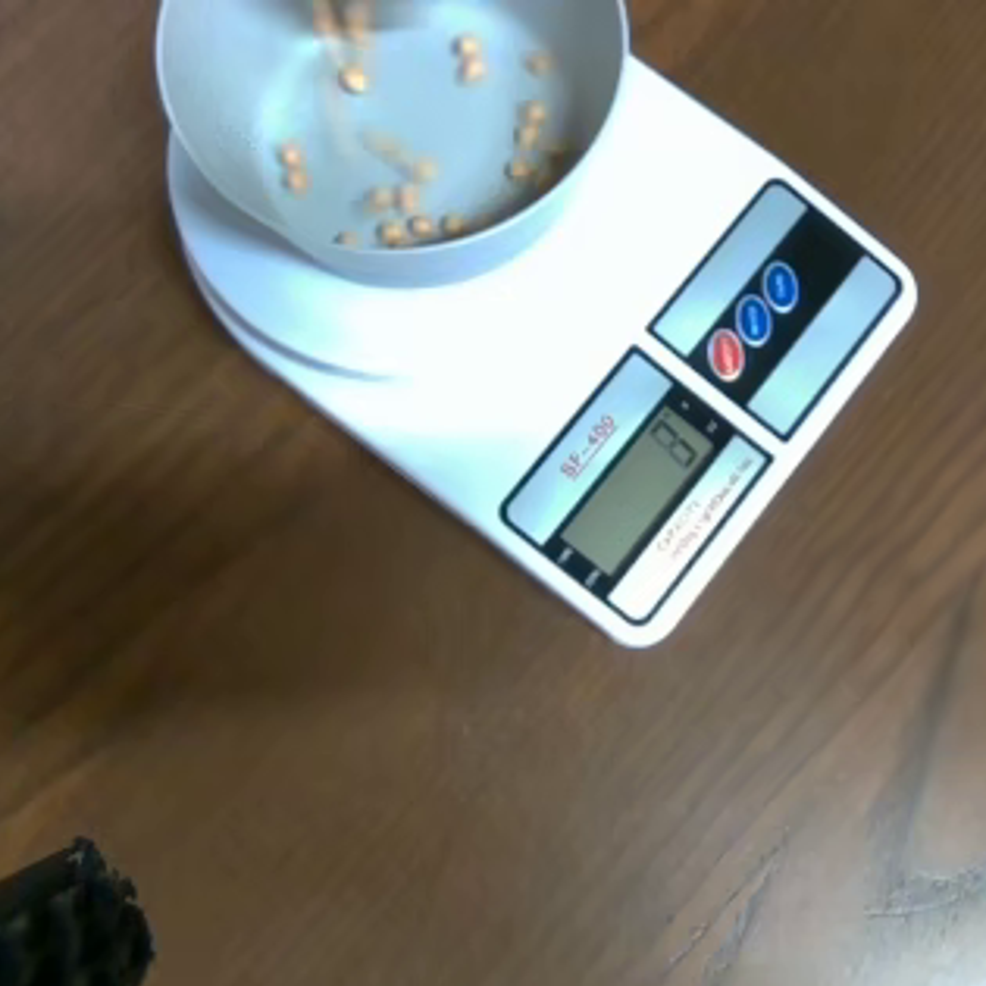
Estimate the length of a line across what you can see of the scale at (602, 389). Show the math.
True span ≈ 15.3 cm
Opposite edges: (370, 450), (663, 75)
Span in pixels = sqrt((663 - 370)^2 + (450 - 75)^2) = 476 px
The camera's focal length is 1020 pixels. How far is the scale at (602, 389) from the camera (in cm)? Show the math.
Distance from the camera = focal length * true span / span in pixels = 1020 * 15.3 / 476 = 32.8 cm
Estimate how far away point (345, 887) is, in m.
0.30
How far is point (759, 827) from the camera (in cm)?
30.8
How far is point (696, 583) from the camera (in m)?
0.31
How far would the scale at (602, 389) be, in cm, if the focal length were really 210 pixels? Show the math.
Distance from the camera = focal length * true span / span in pixels = 210 * 15.3 / 476 = 6.8 cm
